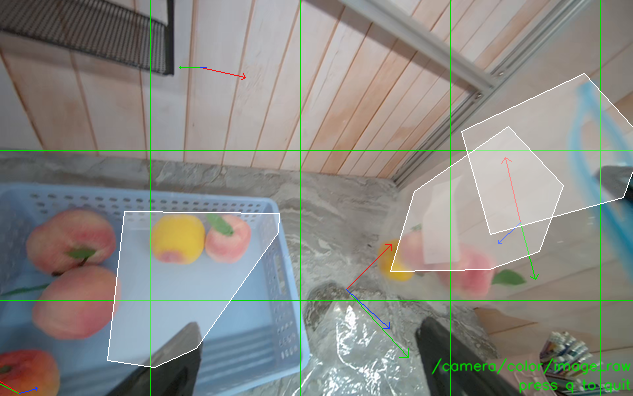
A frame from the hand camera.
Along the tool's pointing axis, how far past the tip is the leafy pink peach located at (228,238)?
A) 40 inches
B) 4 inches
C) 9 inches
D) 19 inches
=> C)
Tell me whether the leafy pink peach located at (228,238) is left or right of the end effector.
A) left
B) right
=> A)
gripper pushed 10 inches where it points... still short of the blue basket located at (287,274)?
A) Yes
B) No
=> B)
